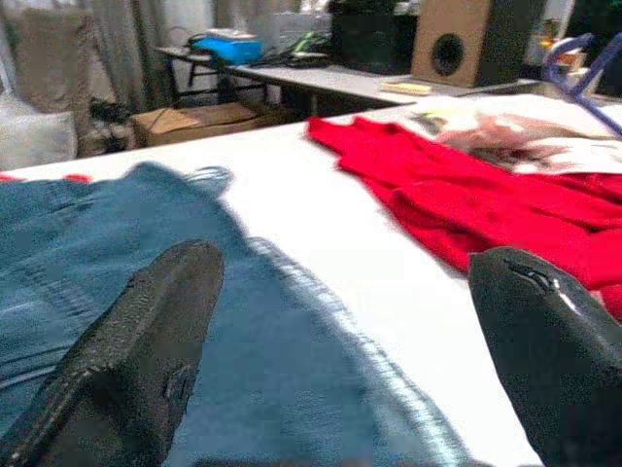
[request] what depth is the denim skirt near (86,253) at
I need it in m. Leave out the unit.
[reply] 0.206
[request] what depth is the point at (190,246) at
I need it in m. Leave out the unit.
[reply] 0.088
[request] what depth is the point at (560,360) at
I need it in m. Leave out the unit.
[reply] 0.067
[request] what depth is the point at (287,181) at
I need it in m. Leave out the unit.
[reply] 0.447
